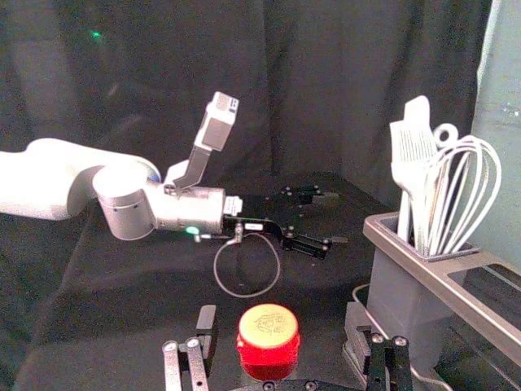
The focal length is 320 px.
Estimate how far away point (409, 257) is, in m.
0.226
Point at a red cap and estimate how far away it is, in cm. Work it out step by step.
Location: (269, 340)
Endpoints: (237, 342), (299, 342)
Size in the image = 299 - 237 = 62 px
Real size ≈ 3.0 cm
Depth = focal length · real size / size in the image = 320 · 3.0 / 62 = 15.5 cm
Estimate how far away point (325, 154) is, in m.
0.849
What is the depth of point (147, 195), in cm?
37.1
